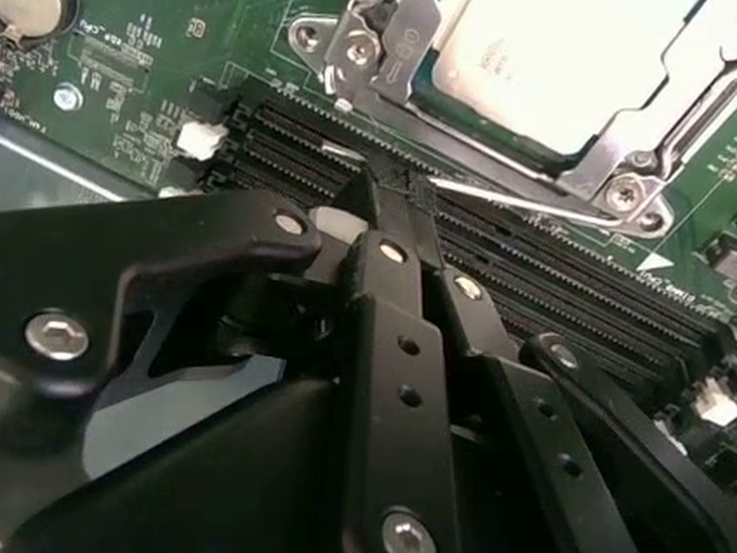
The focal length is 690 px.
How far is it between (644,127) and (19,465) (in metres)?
0.136

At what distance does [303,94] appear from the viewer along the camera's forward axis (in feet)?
0.547

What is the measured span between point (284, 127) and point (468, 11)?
5.3 cm

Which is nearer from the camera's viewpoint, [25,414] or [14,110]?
[25,414]

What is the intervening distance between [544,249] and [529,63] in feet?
0.171

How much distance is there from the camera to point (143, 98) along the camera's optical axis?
17.5 cm

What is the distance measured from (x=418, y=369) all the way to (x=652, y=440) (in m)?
0.044

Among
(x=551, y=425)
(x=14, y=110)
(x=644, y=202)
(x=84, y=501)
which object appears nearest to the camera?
(x=84, y=501)

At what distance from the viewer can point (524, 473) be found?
0.085 metres

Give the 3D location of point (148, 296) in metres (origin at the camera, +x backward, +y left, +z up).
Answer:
(-0.087, 0.028, -0.002)

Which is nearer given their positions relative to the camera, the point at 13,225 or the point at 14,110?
the point at 13,225

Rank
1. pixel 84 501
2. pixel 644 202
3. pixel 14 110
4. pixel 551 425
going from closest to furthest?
pixel 84 501, pixel 551 425, pixel 644 202, pixel 14 110

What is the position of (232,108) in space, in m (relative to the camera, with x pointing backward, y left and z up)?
(-0.158, 0.032, 0.039)

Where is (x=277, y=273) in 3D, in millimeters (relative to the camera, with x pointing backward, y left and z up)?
(-106, 14, 0)

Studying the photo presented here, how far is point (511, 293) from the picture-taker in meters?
0.189

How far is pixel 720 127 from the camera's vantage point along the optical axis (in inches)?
6.08

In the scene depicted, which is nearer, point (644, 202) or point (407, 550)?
point (407, 550)

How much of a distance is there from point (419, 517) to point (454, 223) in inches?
4.67

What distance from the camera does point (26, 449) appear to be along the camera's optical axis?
0.219 feet

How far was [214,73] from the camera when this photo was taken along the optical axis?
168 mm

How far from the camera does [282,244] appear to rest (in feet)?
0.341

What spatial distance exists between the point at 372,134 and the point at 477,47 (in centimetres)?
3.5

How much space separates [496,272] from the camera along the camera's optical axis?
0.185 meters
